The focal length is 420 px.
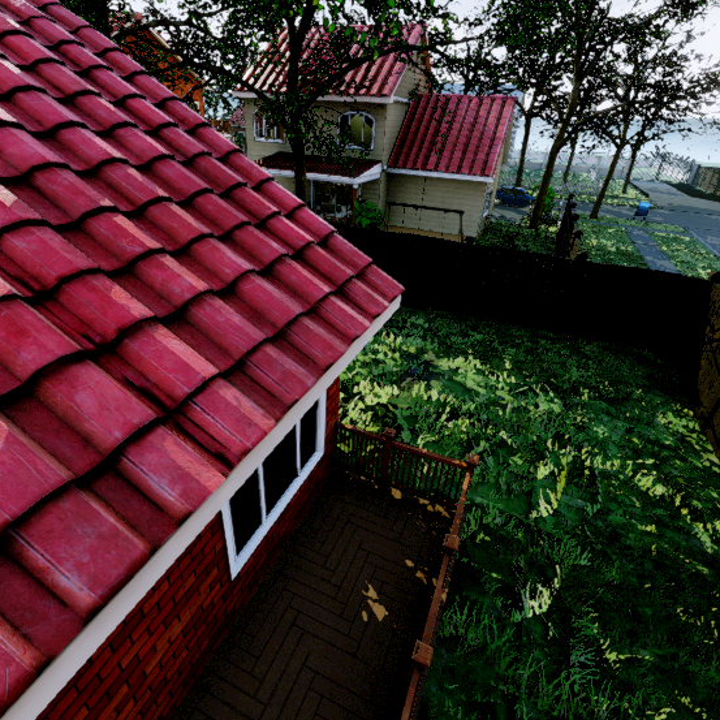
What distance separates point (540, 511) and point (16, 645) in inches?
278

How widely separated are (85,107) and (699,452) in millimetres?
11360

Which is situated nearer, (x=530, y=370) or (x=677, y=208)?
(x=530, y=370)

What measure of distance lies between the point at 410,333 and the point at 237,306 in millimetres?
9504

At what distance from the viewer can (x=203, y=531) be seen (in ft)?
11.3

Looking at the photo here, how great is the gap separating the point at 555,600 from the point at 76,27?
363 inches

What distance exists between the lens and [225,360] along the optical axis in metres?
2.83

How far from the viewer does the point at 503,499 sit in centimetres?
717

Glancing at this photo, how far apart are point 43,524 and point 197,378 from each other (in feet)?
3.41

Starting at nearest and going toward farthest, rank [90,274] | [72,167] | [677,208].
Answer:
[90,274] < [72,167] < [677,208]

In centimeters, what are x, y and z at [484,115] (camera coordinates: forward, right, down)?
(2068, 615, -1214)

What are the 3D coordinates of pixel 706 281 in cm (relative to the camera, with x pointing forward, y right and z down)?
(1066, 858, -195)

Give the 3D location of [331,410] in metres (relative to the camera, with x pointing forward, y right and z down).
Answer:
(5.65, -0.40, 0.68)

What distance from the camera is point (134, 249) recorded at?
289 centimetres

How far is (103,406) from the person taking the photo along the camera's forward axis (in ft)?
6.84

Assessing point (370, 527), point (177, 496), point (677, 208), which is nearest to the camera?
point (177, 496)

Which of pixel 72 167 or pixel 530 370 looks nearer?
pixel 72 167

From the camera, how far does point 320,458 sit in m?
5.73

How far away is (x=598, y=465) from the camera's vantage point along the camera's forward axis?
803 centimetres

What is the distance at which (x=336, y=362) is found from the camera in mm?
3593

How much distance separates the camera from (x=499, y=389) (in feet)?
33.0

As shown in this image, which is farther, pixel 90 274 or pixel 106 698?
pixel 106 698

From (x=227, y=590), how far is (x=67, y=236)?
3.46 meters
